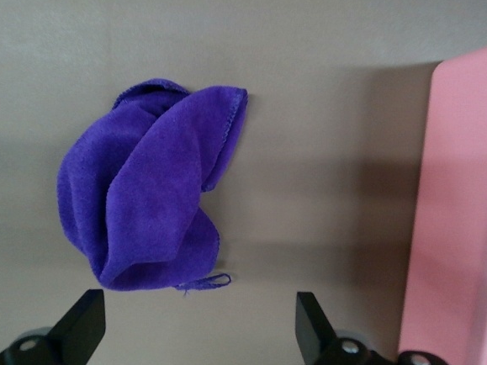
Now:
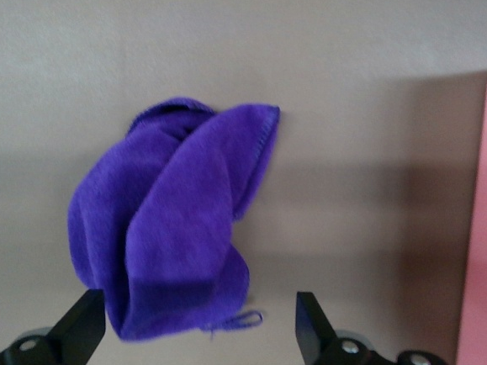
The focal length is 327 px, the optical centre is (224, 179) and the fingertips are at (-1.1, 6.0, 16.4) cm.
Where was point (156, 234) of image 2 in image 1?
[132, 194]
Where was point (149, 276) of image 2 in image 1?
[124, 229]
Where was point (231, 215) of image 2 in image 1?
[201, 184]
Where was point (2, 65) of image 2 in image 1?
out of view
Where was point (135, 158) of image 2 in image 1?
[116, 130]
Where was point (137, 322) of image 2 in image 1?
[114, 268]
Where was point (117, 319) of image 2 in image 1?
[97, 266]
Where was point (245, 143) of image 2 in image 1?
[215, 121]
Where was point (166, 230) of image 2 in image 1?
[140, 192]
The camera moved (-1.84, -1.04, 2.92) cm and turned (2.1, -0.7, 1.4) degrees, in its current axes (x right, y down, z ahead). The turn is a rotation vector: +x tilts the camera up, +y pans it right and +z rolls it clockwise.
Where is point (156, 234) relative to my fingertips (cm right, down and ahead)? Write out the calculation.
In image 1: (132, 194)
Lens distortion: small
Corrected for the turn = (132, 194) rotated by (-2.1, 0.7, -1.4) degrees = (137, 208)
Shift in y = 208 - 234 = -26 px
Pixels from centre = 208 - 179 = 29 px
Depth = (focal length * move down - pixels from centre * move ahead) / shift = (327 * (-1.04) - 29 * 2.92) / (-26) = (-340.08 - 84.68) / (-26) = -424.76 / (-26) = 16.3 cm
Right of the camera = (x - centre x) * depth / focal length = (156 - 224) * 16.3 / 327 = -3.4 cm
Down from the camera = (y - centre y) * depth / focal length = (234 - 179) * 16.3 / 327 = 2.7 cm
From the fingertips = (right, down, depth) - fingertips = (-3.4, 2.7, 16.3) - (-1.1, 6.0, 16.4) = (-2.3, -3.3, -0.1) cm
Would closing now pinch that exact spot? no
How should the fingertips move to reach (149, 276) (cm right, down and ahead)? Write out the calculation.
In image 1: (124, 229)
Lens distortion: small
Corrected for the turn = (124, 229) rotated by (-2.1, 0.7, -1.4) degrees = (129, 244)
Shift in y = 244 - 276 = -32 px
Pixels from centre = 244 - 179 = 65 px
Depth = (focal length * move down - pixels from centre * move ahead) / shift = (327 * (-1.04) - 65 * 2.92) / (-32) = (-340.08 - 189.8) / (-32) = -529.88 / (-32) = 16.6 cm
Right of the camera = (x - centre x) * depth / focal length = (149 - 224) * 16.6 / 327 = -3.8 cm
Down from the camera = (y - centre y) * depth / focal length = (276 - 179) * 16.6 / 327 = 4.9 cm
From the fingertips = (right, down, depth) - fingertips = (-3.8, 4.9, 16.6) - (-1.1, 6.0, 16.4) = (-2.7, -1.1, 0.2) cm
Would closing now pinch that exact spot? maybe
